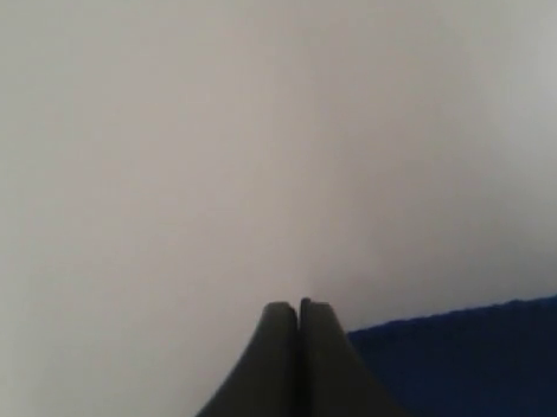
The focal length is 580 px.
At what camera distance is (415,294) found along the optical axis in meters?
0.177

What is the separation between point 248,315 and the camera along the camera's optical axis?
171 millimetres

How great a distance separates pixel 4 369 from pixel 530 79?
0.200 m

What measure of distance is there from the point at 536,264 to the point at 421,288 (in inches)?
1.53

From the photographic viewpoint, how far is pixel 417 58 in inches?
8.64

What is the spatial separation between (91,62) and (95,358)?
105mm

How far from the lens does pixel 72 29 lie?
214 millimetres

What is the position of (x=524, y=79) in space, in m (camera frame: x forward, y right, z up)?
(0.218, 0.093, 0.049)

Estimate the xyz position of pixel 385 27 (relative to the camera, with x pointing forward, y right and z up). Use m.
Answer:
(0.225, 0.042, 0.071)

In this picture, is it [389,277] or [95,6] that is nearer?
[389,277]

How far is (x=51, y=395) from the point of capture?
15.8cm

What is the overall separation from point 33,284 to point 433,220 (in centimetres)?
12.3

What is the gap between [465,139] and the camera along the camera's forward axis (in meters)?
0.204

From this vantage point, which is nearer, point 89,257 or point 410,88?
point 89,257

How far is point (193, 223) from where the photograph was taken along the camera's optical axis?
7.20 inches

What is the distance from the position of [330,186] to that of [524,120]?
0.256ft

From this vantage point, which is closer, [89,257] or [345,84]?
[89,257]

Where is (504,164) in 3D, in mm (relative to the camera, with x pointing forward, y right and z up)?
(200, 78, 15)

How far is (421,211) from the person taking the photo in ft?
0.623

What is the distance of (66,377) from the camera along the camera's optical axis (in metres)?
0.161

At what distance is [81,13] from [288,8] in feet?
0.256
